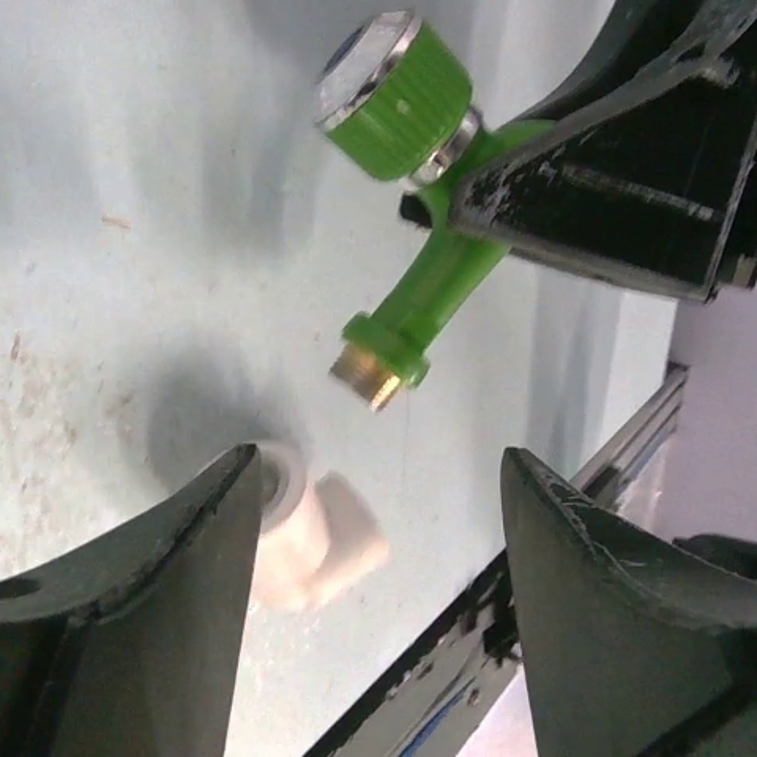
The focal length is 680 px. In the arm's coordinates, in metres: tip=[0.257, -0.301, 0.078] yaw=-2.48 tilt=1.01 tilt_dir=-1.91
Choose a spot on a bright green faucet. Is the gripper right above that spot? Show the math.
Bright green faucet: at (399, 119)
Spot straight below the gripper: (175, 382)
Gap right in the image ≈ 0.041 m
Gap up in the image ≈ 0.068 m
Image right, in the arm's axes = (cos(yaw), sin(yaw)) = (cos(-2.48), sin(-2.48)) = (-0.789, -0.614)
Image up, in the arm's axes = (-sin(yaw), cos(yaw)) = (0.614, -0.789)
Move = gap right × image right + gap up × image up = 0.041 × (-0.789, -0.614) + 0.068 × (0.614, -0.789) = (0.009, -0.079) m
New position = tip + move = (0.257, -0.301) + (0.009, -0.079) = (0.266, -0.380) m
Distance to move = √(0.009² + (-0.079)²) = 0.080 m
Lined up (within 0.02 m)? 0.080 ≥ 0.02, so no
